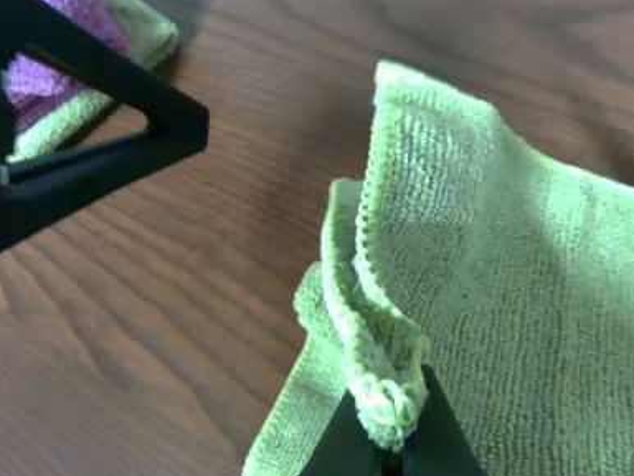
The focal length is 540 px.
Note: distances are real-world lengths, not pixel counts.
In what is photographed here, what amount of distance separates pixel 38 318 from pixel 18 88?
0.387 feet

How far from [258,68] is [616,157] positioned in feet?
0.661

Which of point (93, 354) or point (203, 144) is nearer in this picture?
point (203, 144)

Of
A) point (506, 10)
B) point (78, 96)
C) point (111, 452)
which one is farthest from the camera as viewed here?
point (78, 96)

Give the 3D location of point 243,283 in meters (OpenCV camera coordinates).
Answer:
(-0.032, 0.021, 0.255)

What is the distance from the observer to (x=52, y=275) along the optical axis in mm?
303

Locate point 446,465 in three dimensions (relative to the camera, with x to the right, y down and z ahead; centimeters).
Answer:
(1.5, 2.6, 6.1)

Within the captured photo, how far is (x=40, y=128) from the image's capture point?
32.8 cm

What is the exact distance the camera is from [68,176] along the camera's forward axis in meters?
0.151

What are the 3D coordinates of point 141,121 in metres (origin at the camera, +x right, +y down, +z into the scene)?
(-0.102, -0.069, 0.330)

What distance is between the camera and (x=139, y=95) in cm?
15.8

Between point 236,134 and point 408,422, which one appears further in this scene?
point 236,134

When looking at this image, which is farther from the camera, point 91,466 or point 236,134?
point 236,134

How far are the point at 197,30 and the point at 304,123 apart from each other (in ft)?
0.400

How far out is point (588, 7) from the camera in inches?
9.71

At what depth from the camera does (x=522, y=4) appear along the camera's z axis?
0.263 metres

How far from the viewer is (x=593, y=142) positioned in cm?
21.7

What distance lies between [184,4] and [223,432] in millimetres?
281

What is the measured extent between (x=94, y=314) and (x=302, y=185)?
120mm

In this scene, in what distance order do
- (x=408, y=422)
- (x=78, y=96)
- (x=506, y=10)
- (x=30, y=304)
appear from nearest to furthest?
(x=408, y=422), (x=506, y=10), (x=30, y=304), (x=78, y=96)

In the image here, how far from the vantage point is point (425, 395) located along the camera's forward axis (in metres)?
0.079

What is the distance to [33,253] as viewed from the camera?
0.315m

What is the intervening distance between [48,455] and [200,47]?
0.235 meters
